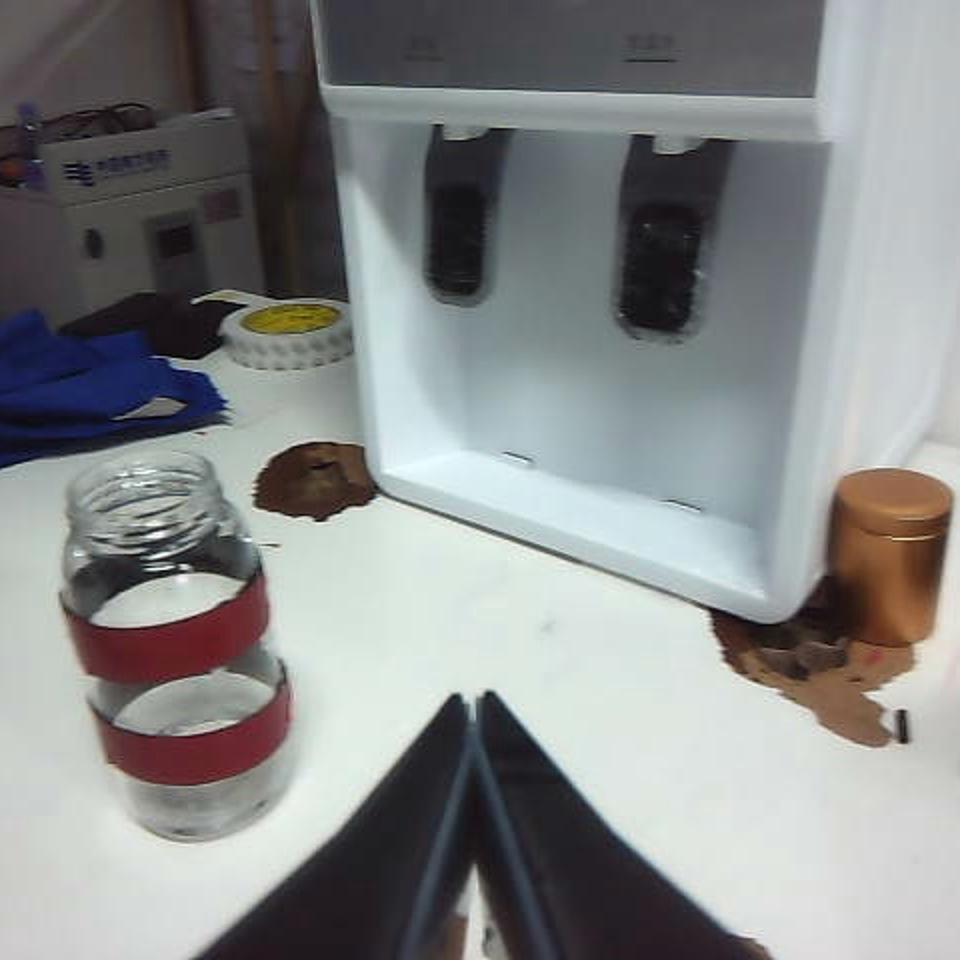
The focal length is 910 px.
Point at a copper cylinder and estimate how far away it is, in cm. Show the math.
Position in the image: (891, 521)
Endpoints: (872, 643), (898, 471)
Size in pixels = √((898 - 872)² + (643 - 471)²) = 174 px
Real size ≈ 7.7 cm
Depth = focal length × real size / size in pixels = 910 × 7.7 / 174 = 40.3 cm
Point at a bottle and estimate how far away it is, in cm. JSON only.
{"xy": [167, 611], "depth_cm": 27.9}
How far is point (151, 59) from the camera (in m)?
2.18
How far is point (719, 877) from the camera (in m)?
0.30
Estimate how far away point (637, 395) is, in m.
0.45
